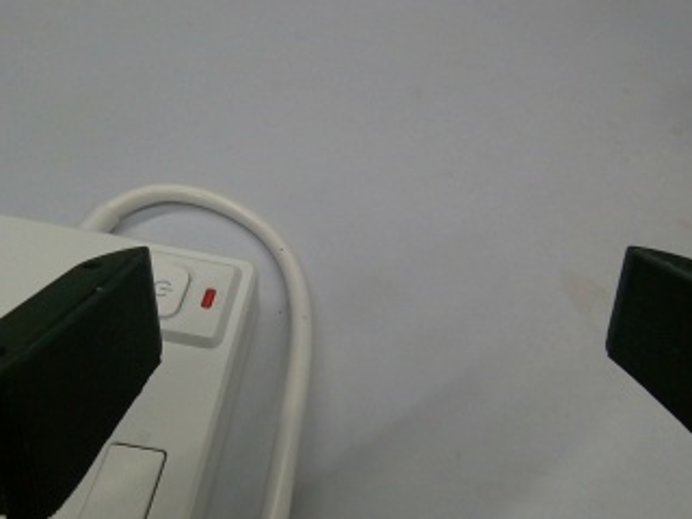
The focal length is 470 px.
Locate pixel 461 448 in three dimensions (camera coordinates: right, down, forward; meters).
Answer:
(0.037, 0.061, 0.150)

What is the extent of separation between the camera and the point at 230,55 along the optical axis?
0.260 m

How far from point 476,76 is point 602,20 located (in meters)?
0.175

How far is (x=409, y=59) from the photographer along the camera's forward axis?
0.288 m

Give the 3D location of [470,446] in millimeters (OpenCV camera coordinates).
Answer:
(40, 61, 151)

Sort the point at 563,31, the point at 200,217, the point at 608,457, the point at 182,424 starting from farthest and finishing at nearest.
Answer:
the point at 563,31 → the point at 200,217 → the point at 608,457 → the point at 182,424

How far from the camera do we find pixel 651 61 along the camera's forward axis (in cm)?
34.6

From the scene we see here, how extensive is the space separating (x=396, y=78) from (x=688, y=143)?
186mm

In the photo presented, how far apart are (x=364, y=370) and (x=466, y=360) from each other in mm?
38

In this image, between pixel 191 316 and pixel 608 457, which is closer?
pixel 191 316

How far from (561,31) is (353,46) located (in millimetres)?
176

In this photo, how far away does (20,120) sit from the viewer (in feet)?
0.675

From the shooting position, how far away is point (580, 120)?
0.915 ft

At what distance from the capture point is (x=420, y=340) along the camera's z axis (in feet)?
0.563

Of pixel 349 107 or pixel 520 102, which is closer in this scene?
pixel 349 107

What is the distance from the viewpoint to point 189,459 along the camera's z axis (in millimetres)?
115

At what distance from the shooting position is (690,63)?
357 millimetres
